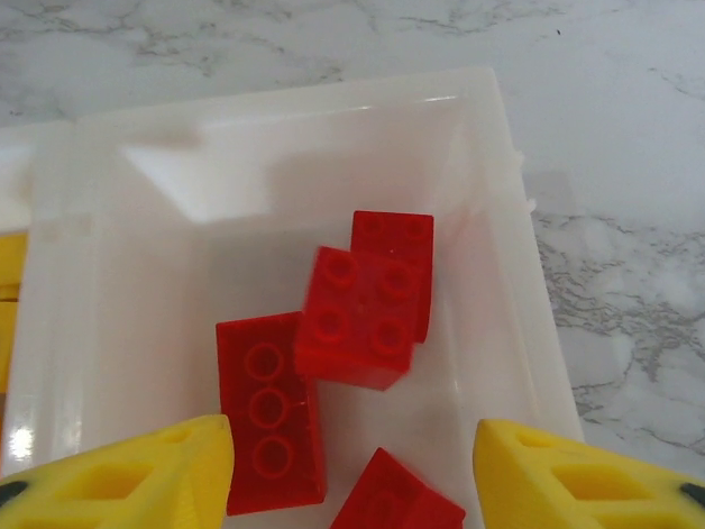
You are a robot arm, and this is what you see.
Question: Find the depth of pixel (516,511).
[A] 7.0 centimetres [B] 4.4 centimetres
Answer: A

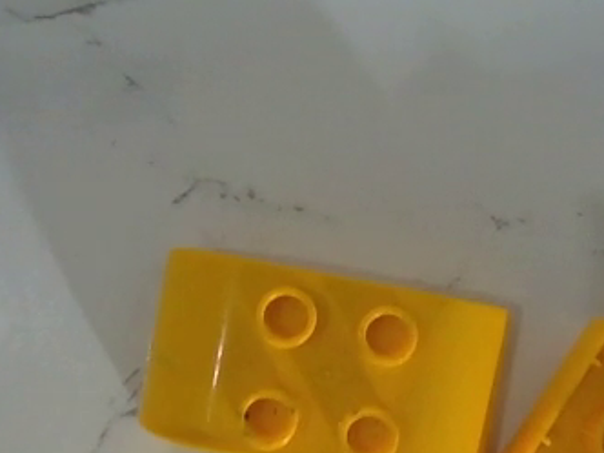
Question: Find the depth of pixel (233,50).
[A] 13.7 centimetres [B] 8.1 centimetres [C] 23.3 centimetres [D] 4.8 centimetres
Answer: A

